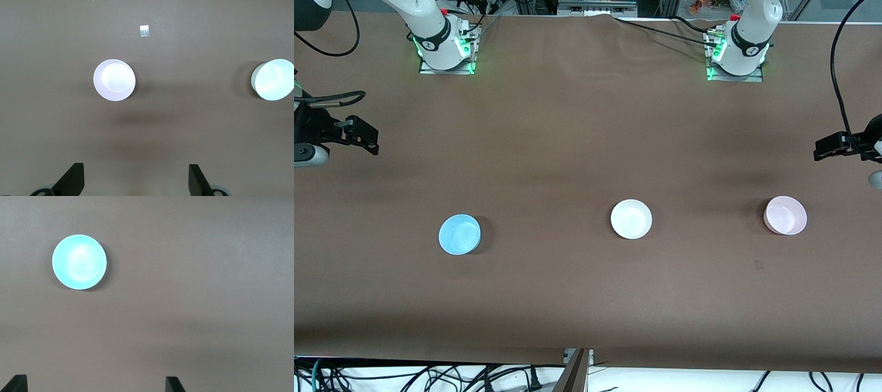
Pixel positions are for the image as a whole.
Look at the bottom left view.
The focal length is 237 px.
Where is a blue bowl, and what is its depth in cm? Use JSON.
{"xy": [80, 262], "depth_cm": 55.8}
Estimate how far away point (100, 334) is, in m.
0.590
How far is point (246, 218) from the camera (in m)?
0.551
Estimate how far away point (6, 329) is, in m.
0.588
